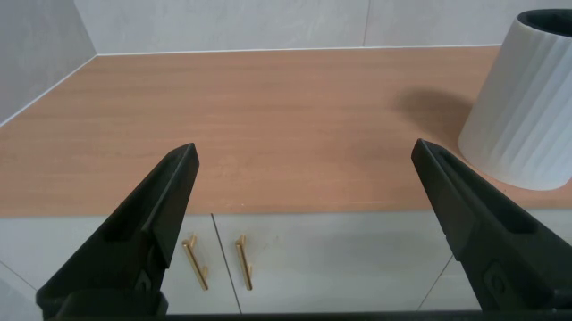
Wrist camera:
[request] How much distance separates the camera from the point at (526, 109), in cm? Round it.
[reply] 34 cm
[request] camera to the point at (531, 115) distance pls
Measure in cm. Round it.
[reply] 34 cm
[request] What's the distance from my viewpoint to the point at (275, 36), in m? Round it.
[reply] 0.80 m
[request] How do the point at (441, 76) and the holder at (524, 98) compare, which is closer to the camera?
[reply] the holder at (524, 98)
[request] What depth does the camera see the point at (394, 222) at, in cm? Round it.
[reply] 42 cm
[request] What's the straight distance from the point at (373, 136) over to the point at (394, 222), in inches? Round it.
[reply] 6 in
